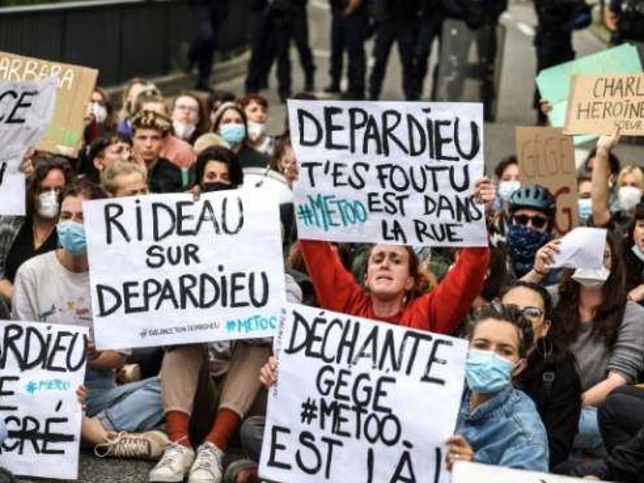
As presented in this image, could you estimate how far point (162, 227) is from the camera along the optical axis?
8185 mm

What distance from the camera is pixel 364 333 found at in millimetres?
6582

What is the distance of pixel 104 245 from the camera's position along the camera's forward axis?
8141 mm

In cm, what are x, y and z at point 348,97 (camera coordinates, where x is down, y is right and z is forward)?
(-172, 32, 2060)

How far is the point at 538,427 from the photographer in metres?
6.67

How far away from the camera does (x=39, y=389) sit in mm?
8015

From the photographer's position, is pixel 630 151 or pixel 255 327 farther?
pixel 630 151

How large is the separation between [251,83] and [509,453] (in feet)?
47.7

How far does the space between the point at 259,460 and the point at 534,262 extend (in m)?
2.30

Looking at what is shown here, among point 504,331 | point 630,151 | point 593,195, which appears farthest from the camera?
point 630,151

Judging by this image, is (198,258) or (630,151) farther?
(630,151)

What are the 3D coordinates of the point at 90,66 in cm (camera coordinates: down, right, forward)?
(-198, -261, 1954)

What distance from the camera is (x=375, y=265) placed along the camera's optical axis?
7680 millimetres

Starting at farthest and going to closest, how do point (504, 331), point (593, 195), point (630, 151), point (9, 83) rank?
point (630, 151)
point (593, 195)
point (9, 83)
point (504, 331)

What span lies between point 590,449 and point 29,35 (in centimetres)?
1128

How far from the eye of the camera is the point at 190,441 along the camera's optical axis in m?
8.49

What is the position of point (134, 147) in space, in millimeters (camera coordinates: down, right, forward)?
(-606, -1208, 11111)

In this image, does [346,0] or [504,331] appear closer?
[504,331]

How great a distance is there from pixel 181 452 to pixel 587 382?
196 centimetres

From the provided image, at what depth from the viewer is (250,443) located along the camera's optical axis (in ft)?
25.8

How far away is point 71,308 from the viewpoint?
28.1 feet

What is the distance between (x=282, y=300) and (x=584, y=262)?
1423mm

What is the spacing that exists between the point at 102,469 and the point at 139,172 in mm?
1670
